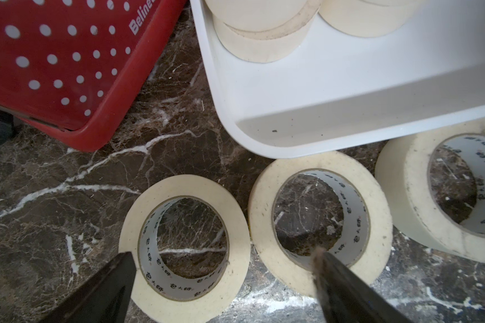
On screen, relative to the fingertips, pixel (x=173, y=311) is lower.
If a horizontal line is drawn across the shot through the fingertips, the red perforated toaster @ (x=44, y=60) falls above it.
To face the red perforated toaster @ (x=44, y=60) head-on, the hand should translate 4.8 inches left and 3.3 inches up.
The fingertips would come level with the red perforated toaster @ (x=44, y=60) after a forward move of 3.1 inches.
